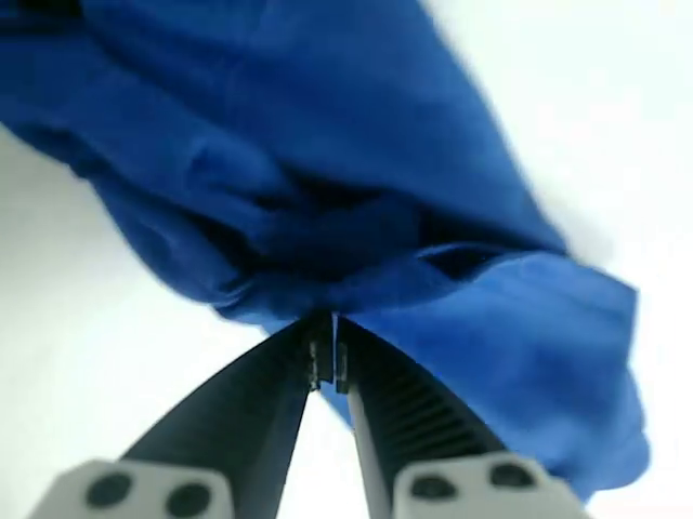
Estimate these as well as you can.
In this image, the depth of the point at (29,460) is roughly 0.18 m.
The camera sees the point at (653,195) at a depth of 0.18 m.
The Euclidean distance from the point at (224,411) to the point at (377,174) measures 0.08 m.
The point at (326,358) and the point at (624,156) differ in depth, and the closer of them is the point at (326,358).
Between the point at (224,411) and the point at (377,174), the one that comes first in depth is the point at (224,411).
